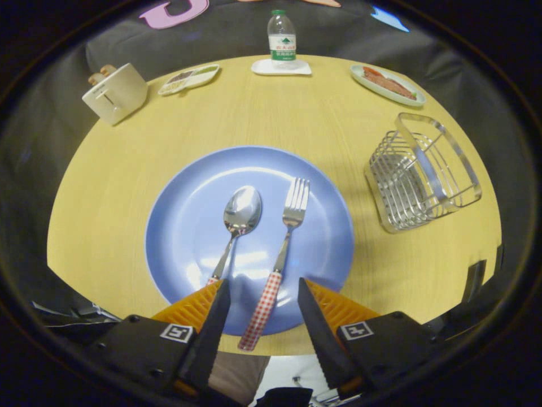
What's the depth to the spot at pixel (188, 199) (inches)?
7.9 in

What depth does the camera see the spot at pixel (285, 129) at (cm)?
24.8 cm

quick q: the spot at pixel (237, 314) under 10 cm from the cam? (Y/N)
N

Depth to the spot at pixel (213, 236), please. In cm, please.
18.3 cm

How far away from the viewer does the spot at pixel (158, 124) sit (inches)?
11.5 in

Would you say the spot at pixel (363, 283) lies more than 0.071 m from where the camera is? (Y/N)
Y

